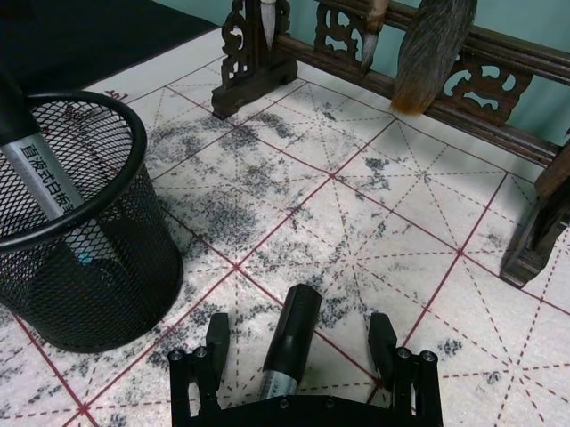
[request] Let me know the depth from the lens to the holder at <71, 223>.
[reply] That's 0.110 m.
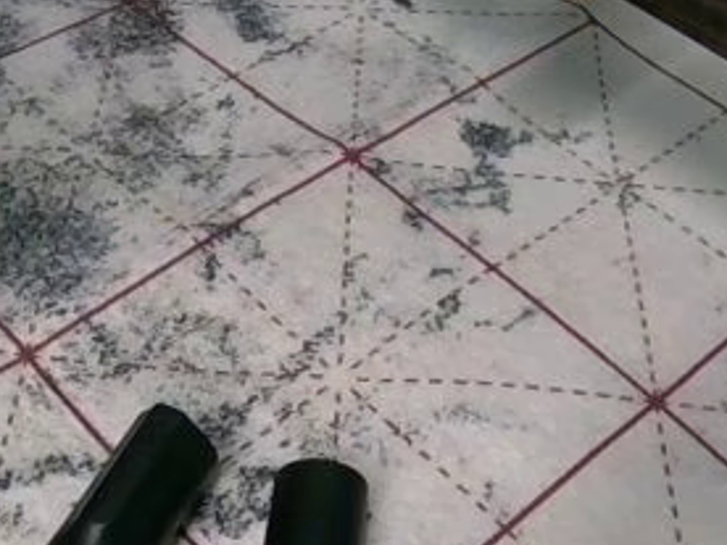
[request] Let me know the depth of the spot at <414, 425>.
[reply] That's 0.224 m.
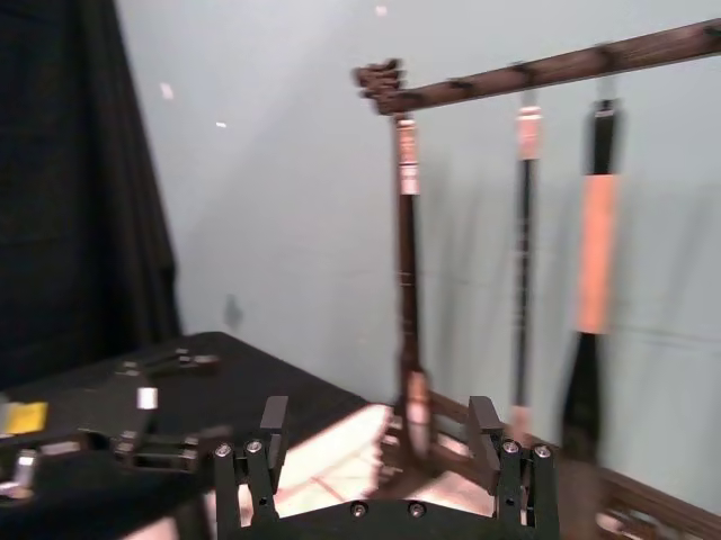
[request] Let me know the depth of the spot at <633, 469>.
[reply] That's 0.351 m.
